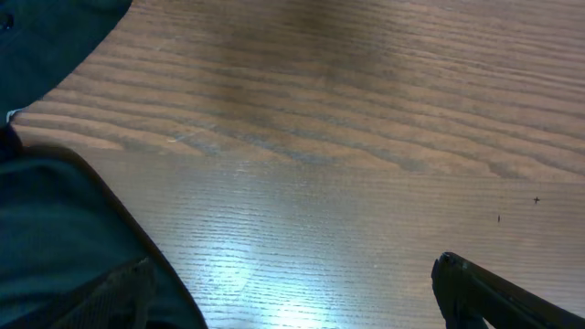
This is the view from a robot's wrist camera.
How much further along its pointing direction must the tool tip go to reach the level of the dark cloth at x=53, y=30? Answer: In the pointing direction, the distance still to close between the jaws and the dark cloth at x=53, y=30 is 0.157 m.
How far is the dark cloth at x=53, y=30 from the tool's pointing line, up or down, in the wrist camera image? Answer: To line the gripper up with the dark cloth at x=53, y=30 in its own frame, it must move 0.066 m up.
Where is the dark cloth at x=53, y=30 left-right relative to the gripper fingers, and how far? Answer: Compared with the fingertips, the dark cloth at x=53, y=30 sits off to the side by 0.170 m left.
